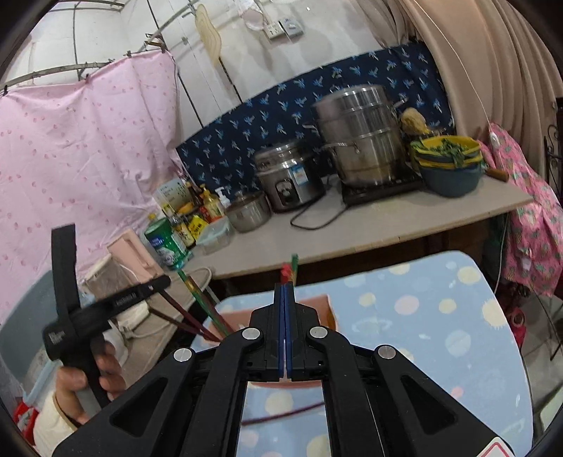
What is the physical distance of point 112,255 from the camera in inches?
22.11

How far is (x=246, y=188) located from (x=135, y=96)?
2.777ft

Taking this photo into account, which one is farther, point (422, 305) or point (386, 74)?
point (386, 74)

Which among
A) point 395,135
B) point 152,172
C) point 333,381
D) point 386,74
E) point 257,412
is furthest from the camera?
point 152,172

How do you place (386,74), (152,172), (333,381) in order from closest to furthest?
(333,381)
(386,74)
(152,172)

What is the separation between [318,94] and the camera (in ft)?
2.670

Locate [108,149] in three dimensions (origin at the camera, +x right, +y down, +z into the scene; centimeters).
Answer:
(-81.0, -40.5, 70.8)

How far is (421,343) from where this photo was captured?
10.36 inches

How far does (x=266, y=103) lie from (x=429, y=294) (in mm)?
981

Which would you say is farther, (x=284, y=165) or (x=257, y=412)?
(x=284, y=165)

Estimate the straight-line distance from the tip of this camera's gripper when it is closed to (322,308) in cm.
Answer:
16.9

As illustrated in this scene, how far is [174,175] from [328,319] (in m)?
1.196

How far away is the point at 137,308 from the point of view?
1.842 ft

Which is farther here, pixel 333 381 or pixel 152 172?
pixel 152 172

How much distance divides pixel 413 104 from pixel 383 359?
102.4 centimetres

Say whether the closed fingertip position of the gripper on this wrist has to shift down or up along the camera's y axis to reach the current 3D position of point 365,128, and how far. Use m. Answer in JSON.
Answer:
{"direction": "up", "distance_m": 0.347}

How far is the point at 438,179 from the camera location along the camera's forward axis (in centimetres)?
48.9

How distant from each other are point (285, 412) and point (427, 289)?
1.095 ft

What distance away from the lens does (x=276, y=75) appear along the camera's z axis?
0.889m

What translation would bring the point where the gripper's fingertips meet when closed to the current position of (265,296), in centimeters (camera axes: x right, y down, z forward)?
(-4.6, 11.9, 42.0)

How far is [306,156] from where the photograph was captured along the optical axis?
0.788 m

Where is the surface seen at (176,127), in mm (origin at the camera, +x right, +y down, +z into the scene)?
(-642, -659, 1082)

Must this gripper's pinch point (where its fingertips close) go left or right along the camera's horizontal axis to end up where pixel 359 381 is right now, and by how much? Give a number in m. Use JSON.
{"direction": "right", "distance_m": 0.021}

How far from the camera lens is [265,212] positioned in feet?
2.870

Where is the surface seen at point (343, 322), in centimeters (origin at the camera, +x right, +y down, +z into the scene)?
(11.5, 16.3, 37.9)

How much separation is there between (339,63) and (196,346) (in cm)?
115.9

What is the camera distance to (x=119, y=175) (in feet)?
2.501
